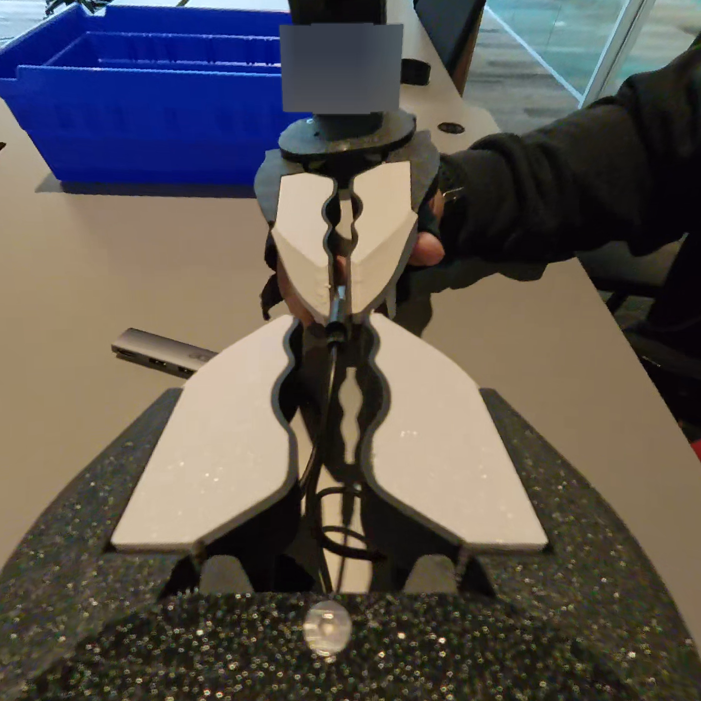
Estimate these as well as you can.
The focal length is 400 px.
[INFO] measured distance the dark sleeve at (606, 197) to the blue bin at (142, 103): 38.5 centimeters
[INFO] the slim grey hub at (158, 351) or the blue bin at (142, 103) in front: The slim grey hub
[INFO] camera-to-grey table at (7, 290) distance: 29.4 centimeters
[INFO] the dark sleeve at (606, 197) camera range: 32.6 centimeters
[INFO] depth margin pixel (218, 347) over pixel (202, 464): 19.9 centimeters
